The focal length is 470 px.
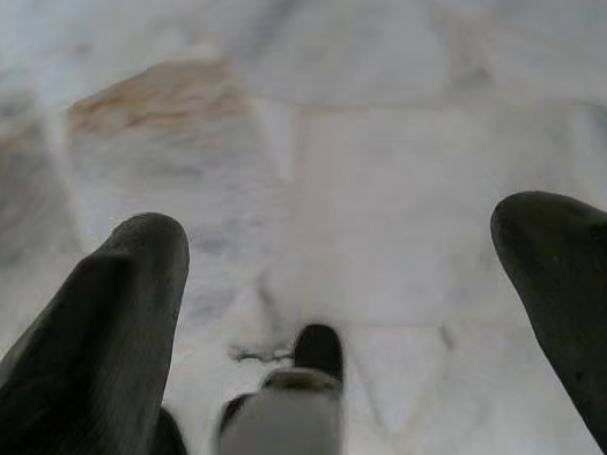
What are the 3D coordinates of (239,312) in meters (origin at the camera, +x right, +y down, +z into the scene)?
(-0.088, 0.118, 0.643)

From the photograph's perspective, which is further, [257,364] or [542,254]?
[257,364]

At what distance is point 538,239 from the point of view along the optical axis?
0.086m

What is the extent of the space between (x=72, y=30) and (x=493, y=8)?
74.0 cm

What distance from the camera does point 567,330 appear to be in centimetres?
7.8

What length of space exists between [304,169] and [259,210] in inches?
3.44

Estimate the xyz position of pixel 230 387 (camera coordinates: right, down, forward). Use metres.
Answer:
(-0.099, 0.219, 0.631)

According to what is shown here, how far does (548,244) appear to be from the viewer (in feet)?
0.272

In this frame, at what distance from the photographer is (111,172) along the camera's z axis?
2.264 feet

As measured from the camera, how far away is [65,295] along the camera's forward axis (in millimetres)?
67

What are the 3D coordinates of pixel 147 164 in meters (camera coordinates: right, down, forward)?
(-0.231, -0.093, 0.683)

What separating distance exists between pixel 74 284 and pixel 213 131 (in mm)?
640

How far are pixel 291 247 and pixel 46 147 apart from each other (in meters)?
0.433

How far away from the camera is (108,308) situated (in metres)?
0.065

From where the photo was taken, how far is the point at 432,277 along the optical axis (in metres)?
0.631

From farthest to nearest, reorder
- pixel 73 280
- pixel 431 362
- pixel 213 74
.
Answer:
pixel 213 74 → pixel 431 362 → pixel 73 280

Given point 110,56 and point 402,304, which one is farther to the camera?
point 110,56

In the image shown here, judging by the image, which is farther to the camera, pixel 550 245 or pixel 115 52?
pixel 115 52

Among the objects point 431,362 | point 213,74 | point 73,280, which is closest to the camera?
point 73,280

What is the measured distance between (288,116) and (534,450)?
557mm

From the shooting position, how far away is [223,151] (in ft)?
2.211

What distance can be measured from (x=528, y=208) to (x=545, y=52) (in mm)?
858

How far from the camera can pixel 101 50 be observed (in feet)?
2.553
